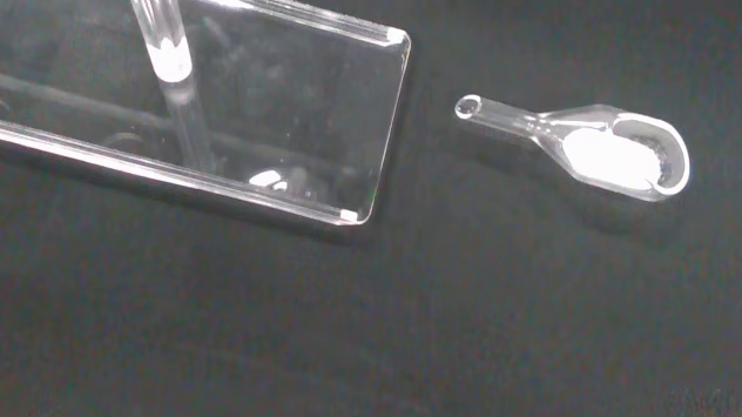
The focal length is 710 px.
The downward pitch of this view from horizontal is 72°.
